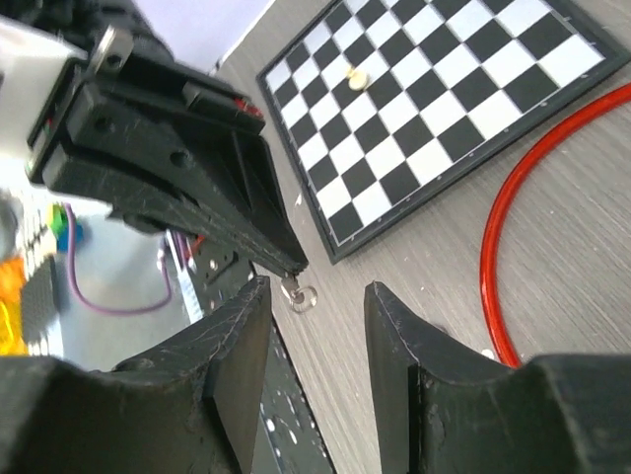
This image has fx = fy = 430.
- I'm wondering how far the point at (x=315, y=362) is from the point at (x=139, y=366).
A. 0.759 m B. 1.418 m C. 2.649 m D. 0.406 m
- D. 0.406 m
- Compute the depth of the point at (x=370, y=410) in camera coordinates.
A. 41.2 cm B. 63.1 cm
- A. 41.2 cm
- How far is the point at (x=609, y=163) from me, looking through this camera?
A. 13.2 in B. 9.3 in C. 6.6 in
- A. 13.2 in
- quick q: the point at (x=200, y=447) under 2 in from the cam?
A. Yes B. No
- B. No
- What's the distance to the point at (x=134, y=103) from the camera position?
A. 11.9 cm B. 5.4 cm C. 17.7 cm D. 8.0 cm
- C. 17.7 cm
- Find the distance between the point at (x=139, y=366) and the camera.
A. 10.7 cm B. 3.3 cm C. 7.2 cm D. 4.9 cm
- C. 7.2 cm
